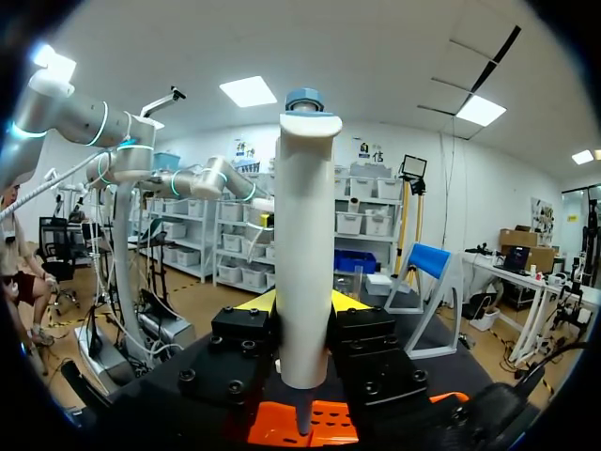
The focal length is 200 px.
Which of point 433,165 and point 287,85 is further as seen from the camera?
point 433,165

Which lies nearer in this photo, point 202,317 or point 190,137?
point 202,317

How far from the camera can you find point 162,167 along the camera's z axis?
9.434ft

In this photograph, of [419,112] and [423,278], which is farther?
[423,278]

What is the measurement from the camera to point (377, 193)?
2.196m

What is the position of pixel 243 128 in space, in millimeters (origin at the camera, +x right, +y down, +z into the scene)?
(-1069, -1598, 3118)

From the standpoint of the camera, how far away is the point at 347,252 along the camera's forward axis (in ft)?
8.539

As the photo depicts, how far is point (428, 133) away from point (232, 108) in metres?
3.055

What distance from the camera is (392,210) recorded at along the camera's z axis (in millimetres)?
2457

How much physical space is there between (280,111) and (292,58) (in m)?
1.180

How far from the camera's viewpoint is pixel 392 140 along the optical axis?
8.403 ft

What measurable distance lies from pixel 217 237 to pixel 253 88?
7.067 ft

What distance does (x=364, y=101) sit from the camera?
7.013 ft

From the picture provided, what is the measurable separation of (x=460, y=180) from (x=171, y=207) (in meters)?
4.682

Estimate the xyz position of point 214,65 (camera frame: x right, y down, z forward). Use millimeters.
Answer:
(-980, -1677, 1507)

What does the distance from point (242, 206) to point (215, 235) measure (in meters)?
0.576

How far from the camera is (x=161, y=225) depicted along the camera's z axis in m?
2.856

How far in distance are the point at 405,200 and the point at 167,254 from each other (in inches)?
146.22

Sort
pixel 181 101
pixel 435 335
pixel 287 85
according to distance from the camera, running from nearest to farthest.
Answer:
1. pixel 435 335
2. pixel 287 85
3. pixel 181 101

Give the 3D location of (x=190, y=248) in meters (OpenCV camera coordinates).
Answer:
(-2.017, 0.518, 3.062)

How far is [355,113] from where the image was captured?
8.151ft

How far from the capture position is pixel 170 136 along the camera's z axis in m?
3.472

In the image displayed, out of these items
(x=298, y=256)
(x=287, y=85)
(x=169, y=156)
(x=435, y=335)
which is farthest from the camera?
(x=169, y=156)
